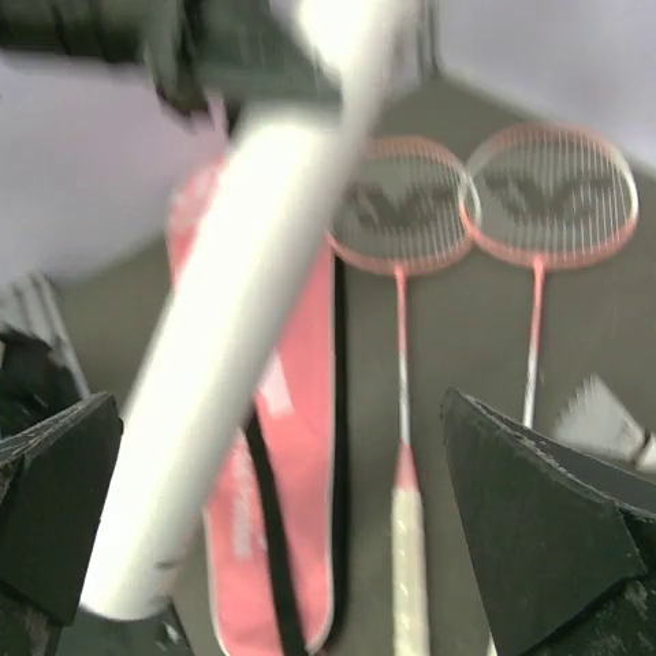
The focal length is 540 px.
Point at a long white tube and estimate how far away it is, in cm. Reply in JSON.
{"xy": [293, 160], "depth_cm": 25.5}
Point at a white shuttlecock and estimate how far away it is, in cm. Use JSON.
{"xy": [597, 427], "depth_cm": 43.2}
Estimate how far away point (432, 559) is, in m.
0.44
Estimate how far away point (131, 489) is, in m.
0.29
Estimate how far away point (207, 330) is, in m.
0.27
